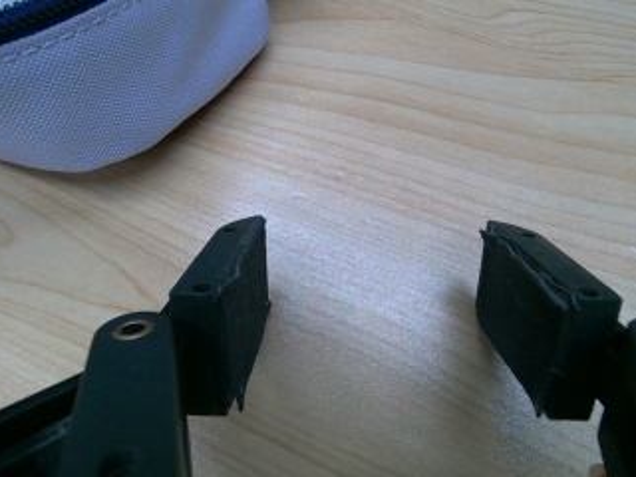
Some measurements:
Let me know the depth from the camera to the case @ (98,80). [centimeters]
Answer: about 10 cm
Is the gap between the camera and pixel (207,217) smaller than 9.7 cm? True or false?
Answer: false
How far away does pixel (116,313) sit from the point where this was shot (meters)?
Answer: about 0.11 m
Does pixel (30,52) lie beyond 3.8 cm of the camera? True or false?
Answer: true
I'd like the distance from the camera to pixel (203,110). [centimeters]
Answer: about 14 cm
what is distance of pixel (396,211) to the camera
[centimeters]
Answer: about 12 cm
